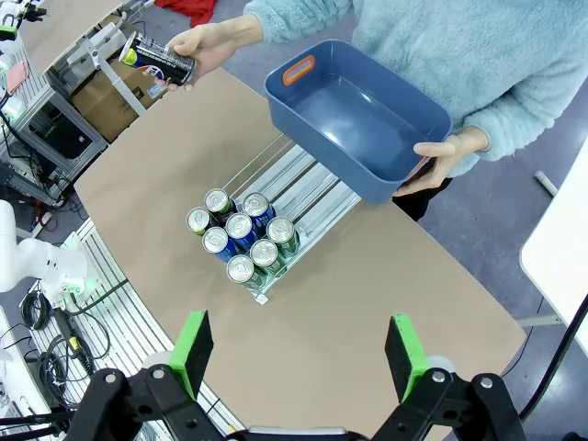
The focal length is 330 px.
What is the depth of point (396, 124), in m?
0.572
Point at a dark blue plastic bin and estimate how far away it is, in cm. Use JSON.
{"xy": [342, 105], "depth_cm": 59.6}
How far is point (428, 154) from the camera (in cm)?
44.3
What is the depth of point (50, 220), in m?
1.871
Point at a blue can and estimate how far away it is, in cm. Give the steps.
Position in the image: (217, 243)
Edge pixels: (210, 252), (229, 237)
Size in pixels = sqrt((229 - 210)^2 + (252 - 237)^2) = 24 px
Real size: about 4.6 cm
Distance from the camera = focal length * real size / size in pixels = 330 * 4.6 / 24 = 63.2 cm
